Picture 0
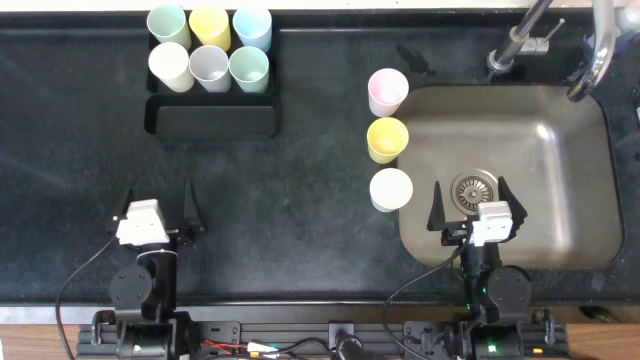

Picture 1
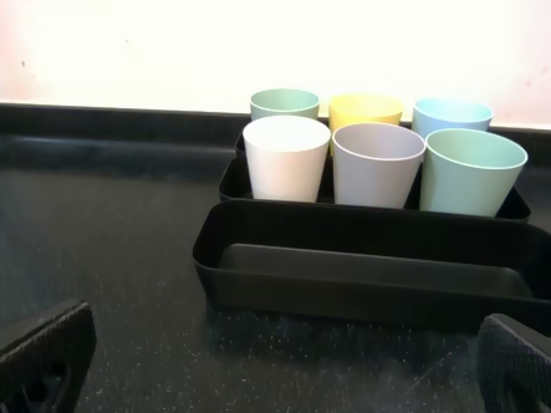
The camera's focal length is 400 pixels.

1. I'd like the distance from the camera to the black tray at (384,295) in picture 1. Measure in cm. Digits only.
26.2
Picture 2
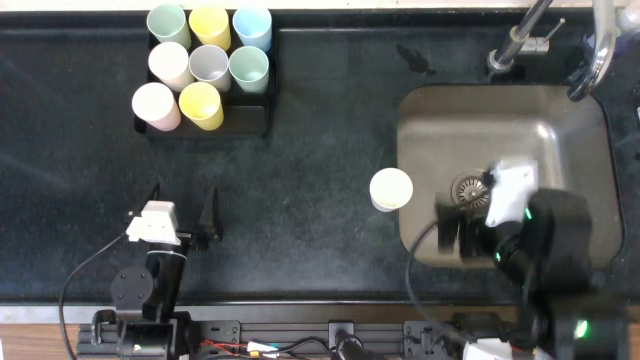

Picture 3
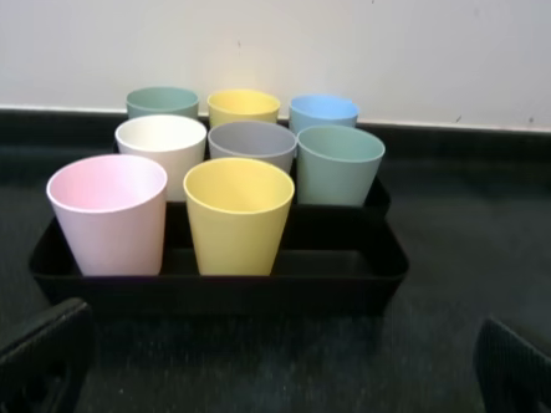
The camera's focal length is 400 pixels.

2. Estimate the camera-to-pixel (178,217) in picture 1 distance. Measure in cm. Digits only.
40.1
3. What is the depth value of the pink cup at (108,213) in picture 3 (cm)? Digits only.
23.1
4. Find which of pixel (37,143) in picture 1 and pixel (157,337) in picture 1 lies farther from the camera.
pixel (37,143) in picture 1
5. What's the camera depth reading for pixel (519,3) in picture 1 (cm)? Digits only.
39.9
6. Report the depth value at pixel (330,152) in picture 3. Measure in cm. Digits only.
38.2
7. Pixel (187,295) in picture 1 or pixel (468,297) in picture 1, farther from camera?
pixel (187,295) in picture 1
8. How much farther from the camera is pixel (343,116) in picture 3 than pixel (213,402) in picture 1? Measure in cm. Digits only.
19.8
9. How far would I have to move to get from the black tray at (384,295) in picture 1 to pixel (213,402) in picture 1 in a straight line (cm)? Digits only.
12.5
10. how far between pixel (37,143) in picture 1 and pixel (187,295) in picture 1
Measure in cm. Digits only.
38.7
